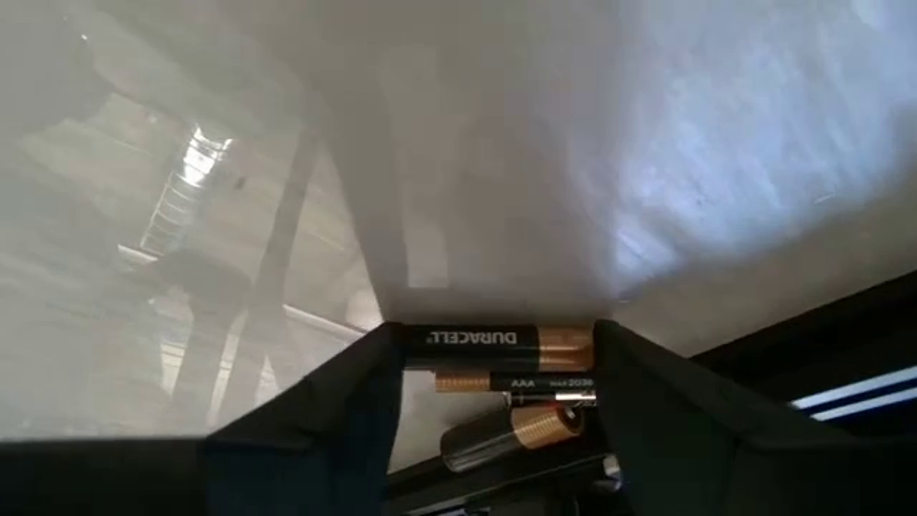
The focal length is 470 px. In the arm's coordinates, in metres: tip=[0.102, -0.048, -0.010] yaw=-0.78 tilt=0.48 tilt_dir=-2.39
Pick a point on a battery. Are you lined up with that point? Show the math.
Battery: pixel (493, 340)
Going straight down, the gripper lands at: (499, 335)
Offset right in the picture ≈ -0.001 m
Offset up in the picture ≈ 0.001 m
Picture right, in the arm's axes = (cos(yaw), sin(yaw)) = (cos(-0.78), sin(-0.78)) = (0.711, -0.703)
Picture up, in the arm's axes = (-sin(yaw), cos(yaw)) = (0.703, 0.711)
Move = offset right × picture right + offset up × picture up = -0.001 × (0.711, -0.703) + 0.001 × (0.703, 0.711) = (0.000, 0.001) m
New position = tip + move = (0.102, -0.048) + (0.000, 0.001) = (0.102, -0.047) m
Distance to move = √(0.000² + 0.001²) = 0.001 m
Lined up (within 0.02 m)? 0.001 < 0.02, so yes
